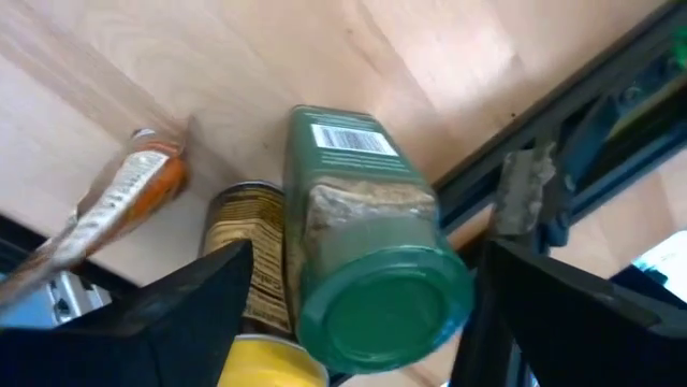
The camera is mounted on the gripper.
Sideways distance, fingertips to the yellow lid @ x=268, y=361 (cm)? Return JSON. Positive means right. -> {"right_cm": -3.0}
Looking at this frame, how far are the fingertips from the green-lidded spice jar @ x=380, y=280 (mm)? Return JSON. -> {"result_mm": 30}
